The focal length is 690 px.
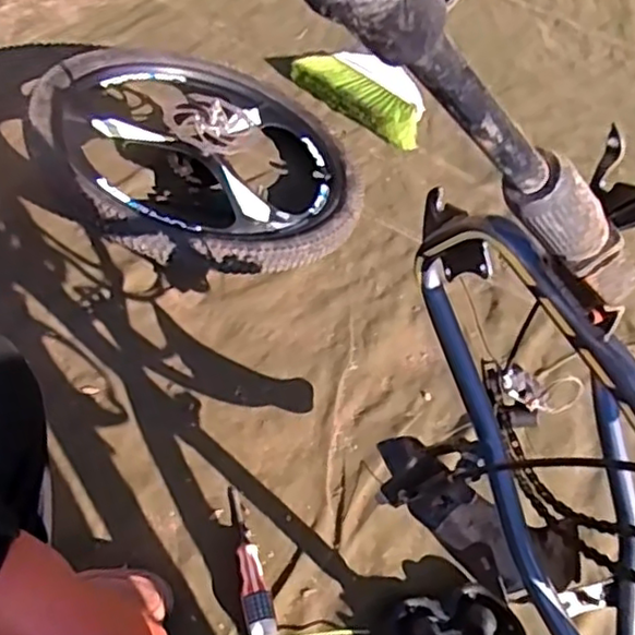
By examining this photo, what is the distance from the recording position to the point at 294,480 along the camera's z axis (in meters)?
0.875

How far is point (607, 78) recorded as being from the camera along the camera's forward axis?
1.428m

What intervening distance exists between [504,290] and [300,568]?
0.540m

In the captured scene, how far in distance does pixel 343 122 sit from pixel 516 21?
52.6 cm

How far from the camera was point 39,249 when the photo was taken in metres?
1.070

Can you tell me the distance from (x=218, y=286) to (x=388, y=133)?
0.449 meters

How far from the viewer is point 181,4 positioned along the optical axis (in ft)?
4.847

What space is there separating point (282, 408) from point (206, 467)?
132 mm

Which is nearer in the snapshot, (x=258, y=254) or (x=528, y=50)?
(x=258, y=254)

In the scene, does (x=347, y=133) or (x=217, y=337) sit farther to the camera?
(x=347, y=133)

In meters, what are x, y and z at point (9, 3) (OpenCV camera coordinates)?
(-0.628, -0.637, 1.425)

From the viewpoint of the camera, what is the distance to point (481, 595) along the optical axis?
78.0 centimetres

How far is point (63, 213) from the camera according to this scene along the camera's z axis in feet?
3.636

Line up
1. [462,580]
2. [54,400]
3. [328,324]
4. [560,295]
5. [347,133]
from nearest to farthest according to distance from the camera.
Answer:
1. [560,295]
2. [462,580]
3. [54,400]
4. [328,324]
5. [347,133]

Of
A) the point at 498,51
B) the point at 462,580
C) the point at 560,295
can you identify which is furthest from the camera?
the point at 498,51

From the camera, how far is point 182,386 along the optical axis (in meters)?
0.944

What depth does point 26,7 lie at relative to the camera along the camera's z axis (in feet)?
4.711

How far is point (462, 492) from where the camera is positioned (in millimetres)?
454

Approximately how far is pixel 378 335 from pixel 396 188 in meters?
0.316

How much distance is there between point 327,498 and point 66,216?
62.2 cm

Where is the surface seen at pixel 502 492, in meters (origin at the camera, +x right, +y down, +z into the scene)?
(0.133, 0.126, 0.490)

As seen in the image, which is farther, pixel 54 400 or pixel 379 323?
pixel 379 323

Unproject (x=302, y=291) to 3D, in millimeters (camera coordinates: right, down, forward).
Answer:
(-23, -39, 1069)
